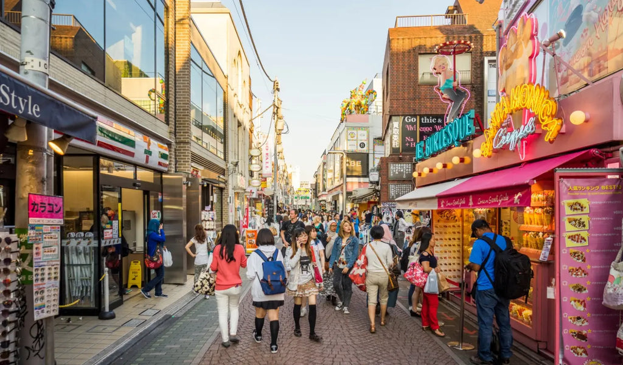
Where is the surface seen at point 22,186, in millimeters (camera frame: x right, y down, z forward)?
(-3061, 42, 4438)

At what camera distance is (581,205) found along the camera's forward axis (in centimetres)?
479

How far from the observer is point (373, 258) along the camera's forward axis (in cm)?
709

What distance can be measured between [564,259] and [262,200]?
41841mm

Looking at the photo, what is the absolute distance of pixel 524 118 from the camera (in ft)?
21.8

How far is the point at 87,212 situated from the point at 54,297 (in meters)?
3.70

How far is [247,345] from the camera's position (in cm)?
624

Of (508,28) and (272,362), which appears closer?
(272,362)

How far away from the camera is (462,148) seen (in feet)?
33.0

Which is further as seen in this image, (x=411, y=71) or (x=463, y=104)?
(x=411, y=71)

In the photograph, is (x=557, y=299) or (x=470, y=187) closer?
(x=557, y=299)

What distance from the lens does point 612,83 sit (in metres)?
5.06

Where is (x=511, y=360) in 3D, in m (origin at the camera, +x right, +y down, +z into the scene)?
(2.73, 2.43, 5.72)

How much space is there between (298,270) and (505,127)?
14.6 ft

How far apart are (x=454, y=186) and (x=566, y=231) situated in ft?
14.3

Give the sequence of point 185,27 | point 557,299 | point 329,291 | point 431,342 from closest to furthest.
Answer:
point 557,299
point 431,342
point 329,291
point 185,27

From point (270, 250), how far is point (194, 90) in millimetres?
9780

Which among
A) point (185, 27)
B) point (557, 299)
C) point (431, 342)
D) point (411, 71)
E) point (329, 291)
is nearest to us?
point (557, 299)

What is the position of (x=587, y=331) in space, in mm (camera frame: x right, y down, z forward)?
(3144, 1702, 4770)

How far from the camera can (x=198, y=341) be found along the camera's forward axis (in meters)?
6.43

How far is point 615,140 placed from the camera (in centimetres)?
495

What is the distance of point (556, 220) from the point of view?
4898mm

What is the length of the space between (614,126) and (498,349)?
3.17 meters
